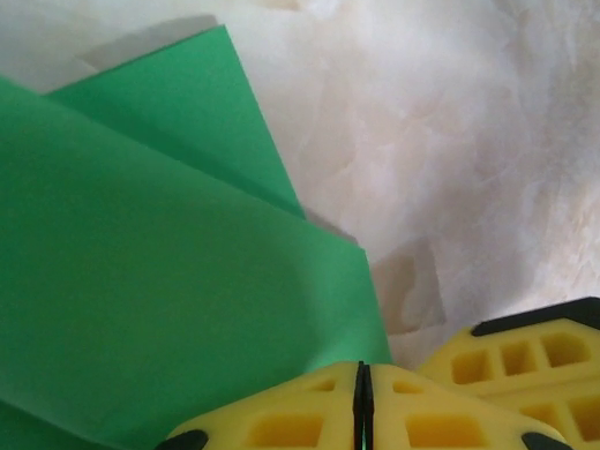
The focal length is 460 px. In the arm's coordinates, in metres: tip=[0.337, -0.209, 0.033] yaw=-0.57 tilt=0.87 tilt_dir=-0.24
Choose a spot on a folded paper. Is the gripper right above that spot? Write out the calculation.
Folded paper: pixel (149, 250)
Where the gripper would land: (316, 360)
Offset right in the picture ≈ -0.034 m
Offset up in the picture ≈ 0.033 m
Picture right, in the arm's axes = (cos(yaw), sin(yaw)) = (cos(-0.57), sin(-0.57)) = (0.842, -0.540)
Picture up, in the arm's axes = (-sin(yaw), cos(yaw)) = (0.540, 0.842)
Move = offset right · picture right + offset up · picture up = -0.034 · (0.842, -0.540) + 0.033 · (0.540, 0.842) = (-0.011, 0.046) m
New position = tip + move = (0.337, -0.209) + (-0.011, 0.046) = (0.326, -0.163) m
Length of the move = √((-0.011)² + 0.046²) = 0.047 m
Lined up (within 0.02 m)? 0.047 ≥ 0.02, so no
